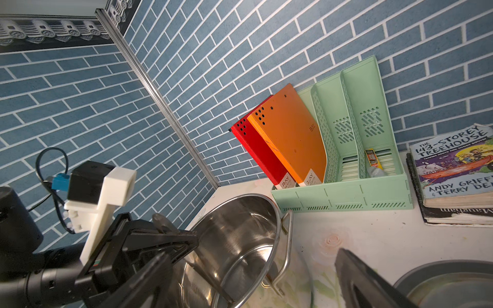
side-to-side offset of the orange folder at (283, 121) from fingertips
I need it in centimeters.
Right by 9.0 cm

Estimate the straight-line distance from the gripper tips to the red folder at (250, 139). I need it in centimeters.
40.1 cm

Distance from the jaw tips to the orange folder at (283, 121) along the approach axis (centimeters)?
40.7 cm

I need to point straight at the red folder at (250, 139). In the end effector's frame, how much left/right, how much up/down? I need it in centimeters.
Right by 0.1 cm / down by 8.0 cm

